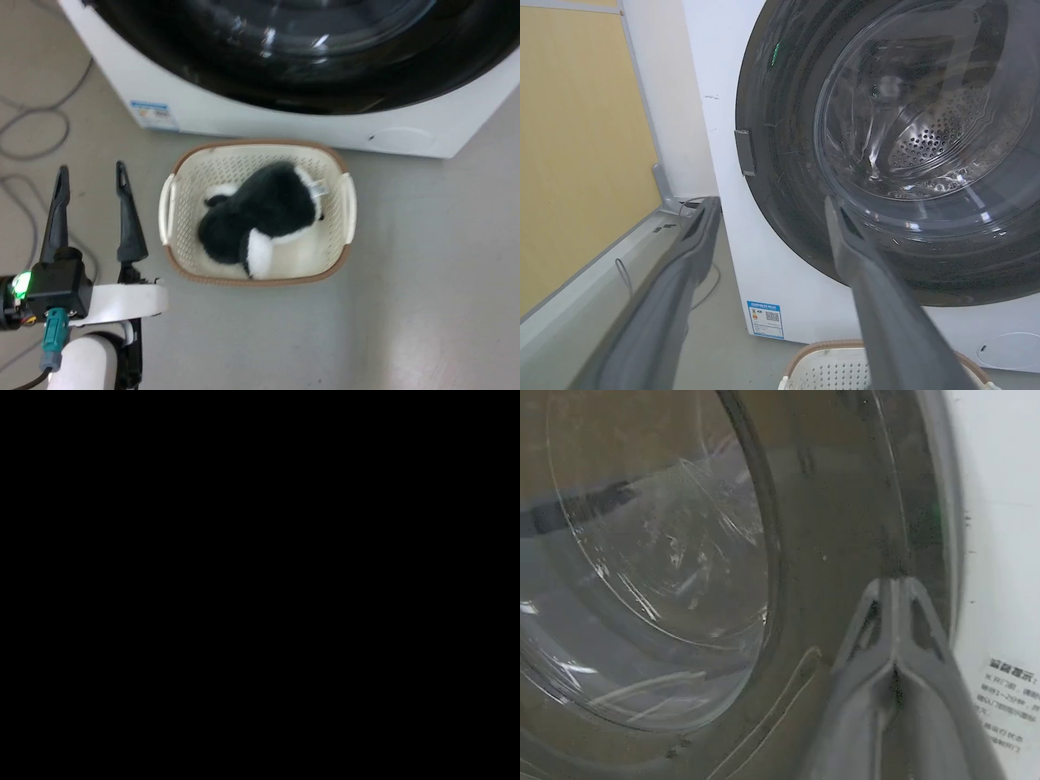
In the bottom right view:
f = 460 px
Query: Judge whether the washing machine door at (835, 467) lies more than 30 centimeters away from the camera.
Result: no
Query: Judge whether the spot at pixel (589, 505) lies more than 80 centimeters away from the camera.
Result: no
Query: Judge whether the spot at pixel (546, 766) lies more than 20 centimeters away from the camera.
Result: yes
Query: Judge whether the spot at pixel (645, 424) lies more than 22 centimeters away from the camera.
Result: yes
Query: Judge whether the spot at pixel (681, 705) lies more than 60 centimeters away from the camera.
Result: no
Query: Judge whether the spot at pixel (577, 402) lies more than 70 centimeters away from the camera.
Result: no
